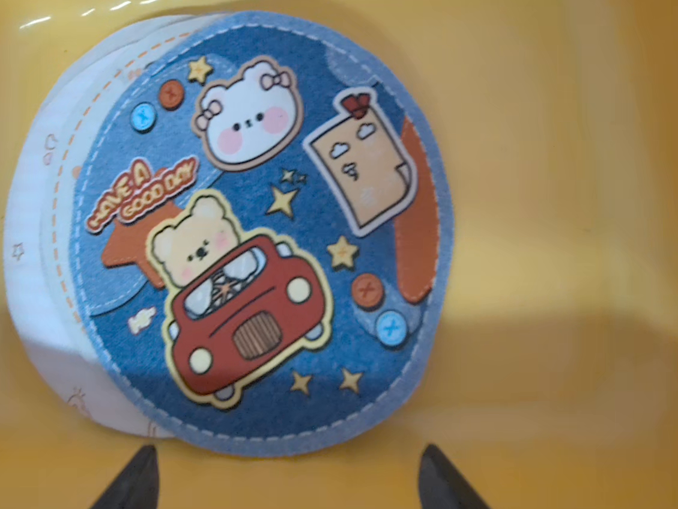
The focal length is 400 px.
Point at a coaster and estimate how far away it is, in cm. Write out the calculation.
Location: (254, 235)
Edges: (152, 64), (374, 425)
Apparent size = √((374 − 152)² + (425 − 64)²) = 424 px
True size ≈ 18.2 cm
Distance from the camera = focal length × true size ÷ apparent size = 400 × 18.2 ÷ 424 = 17.2 cm
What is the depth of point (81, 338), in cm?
19.3
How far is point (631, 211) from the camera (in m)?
0.17
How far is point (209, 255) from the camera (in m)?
0.18
